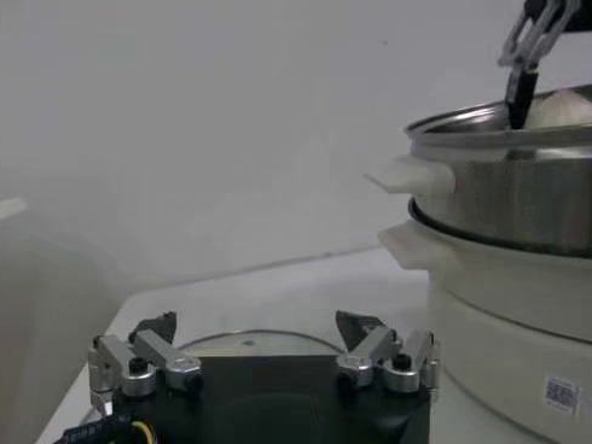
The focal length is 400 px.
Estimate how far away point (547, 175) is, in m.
0.22
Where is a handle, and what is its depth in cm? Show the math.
Pixel: (411, 175)
Edges: (372, 173), (454, 177)
Span in pixels = sqrt((454 - 372)^2 + (177 - 173)^2) = 82 px
Actual span ≈ 6.3 cm
Depth = focal length * actual span / span in pixels = 400 * 6.3 / 82 = 30.7 cm
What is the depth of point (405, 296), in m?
0.51
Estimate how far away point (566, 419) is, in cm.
25.1
